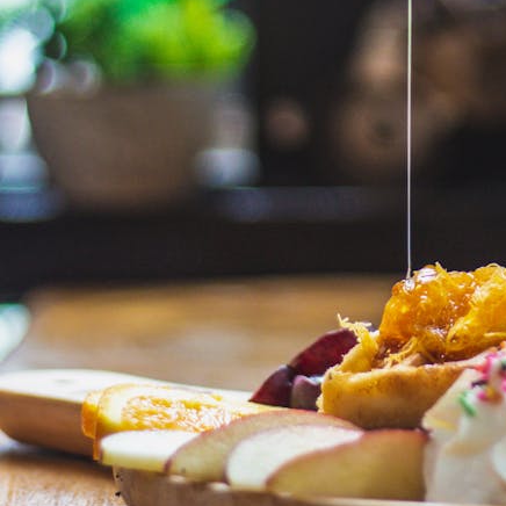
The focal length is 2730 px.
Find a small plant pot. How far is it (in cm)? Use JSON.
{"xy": [123, 142], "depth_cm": 169.8}
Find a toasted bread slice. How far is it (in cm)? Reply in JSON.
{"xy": [434, 380], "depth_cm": 82.4}
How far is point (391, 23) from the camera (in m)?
1.780
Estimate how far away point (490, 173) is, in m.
1.825
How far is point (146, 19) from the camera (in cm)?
172.4
